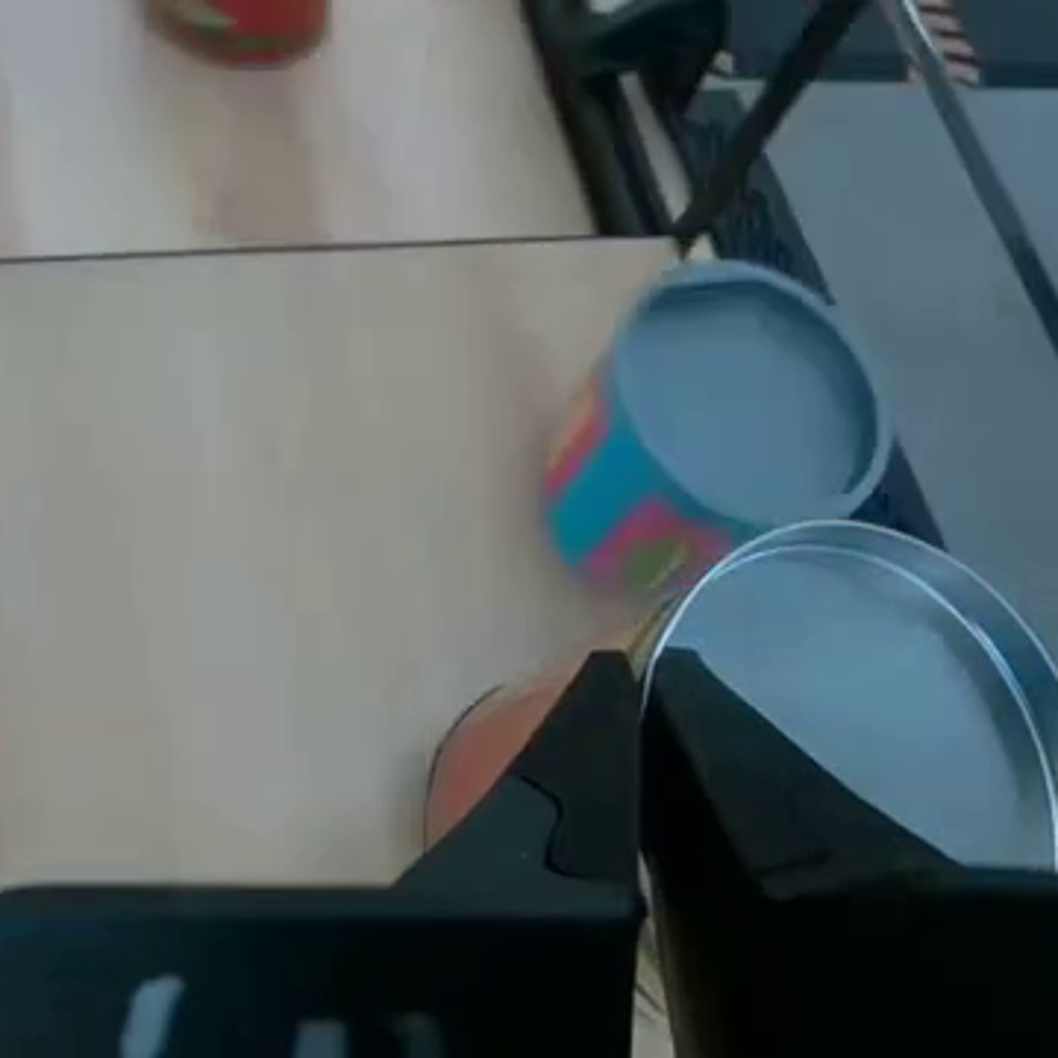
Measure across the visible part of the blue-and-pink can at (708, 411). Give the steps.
True size: about 7.0 cm
Edges: (549, 474), (858, 354)
Size in the image = sqrt((858 - 549)^2 + (474 - 354)^2) = 331 px
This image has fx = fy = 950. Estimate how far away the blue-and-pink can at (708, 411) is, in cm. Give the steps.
Distance from the camera = focal length * true size / size in the image = 950 * 7.0 / 331 = 20.1 cm
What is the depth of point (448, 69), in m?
0.319
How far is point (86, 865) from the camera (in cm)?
17.0
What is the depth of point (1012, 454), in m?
1.385
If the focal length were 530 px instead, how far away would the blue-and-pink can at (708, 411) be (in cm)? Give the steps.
Distance from the camera = focal length * true size / size in the image = 530 * 7.0 / 331 = 11.2 cm
